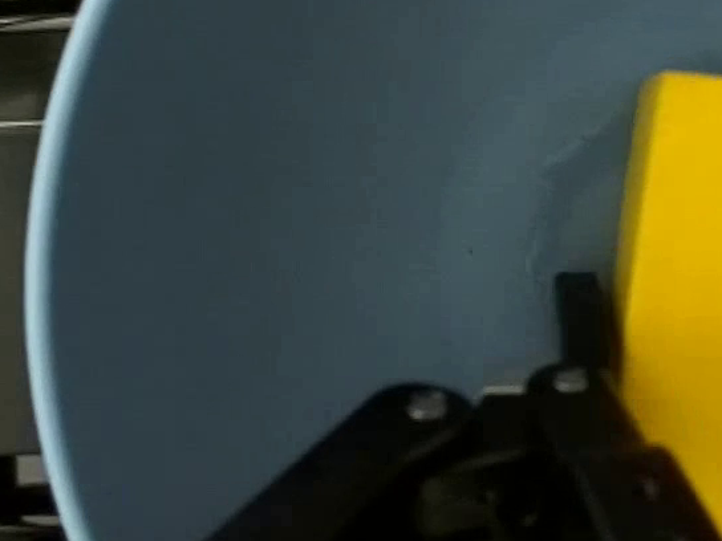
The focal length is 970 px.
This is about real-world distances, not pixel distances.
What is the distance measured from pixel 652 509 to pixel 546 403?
0.03 meters

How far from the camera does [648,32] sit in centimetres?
17.3

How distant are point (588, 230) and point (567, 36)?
0.04 meters

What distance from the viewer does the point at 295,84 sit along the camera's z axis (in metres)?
0.15

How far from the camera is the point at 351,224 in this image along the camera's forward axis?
17.0 centimetres

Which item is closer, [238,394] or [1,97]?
[238,394]

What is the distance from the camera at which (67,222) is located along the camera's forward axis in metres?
0.13

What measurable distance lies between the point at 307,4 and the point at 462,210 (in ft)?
0.18

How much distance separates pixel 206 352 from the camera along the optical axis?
153 mm

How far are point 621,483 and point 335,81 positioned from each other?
8.4 cm

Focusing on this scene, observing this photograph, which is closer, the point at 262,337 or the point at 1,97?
the point at 262,337

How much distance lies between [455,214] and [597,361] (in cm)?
5.8

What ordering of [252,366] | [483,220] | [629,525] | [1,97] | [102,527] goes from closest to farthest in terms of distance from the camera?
[629,525] → [102,527] → [252,366] → [483,220] → [1,97]

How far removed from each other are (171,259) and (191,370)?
0.02 m

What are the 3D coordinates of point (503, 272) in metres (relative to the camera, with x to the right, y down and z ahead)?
(0.028, 0.000, 0.188)

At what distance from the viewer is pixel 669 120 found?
0.486 ft

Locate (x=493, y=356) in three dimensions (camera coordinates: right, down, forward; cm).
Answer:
(2.6, 1.7, 19.1)

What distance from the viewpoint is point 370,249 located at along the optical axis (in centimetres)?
17.5

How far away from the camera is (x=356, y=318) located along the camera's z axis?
0.574ft

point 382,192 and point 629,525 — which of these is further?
point 382,192

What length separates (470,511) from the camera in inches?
4.69

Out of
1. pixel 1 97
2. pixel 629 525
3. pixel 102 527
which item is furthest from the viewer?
pixel 1 97

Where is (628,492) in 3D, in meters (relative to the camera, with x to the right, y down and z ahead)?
(0.026, 0.022, 0.094)
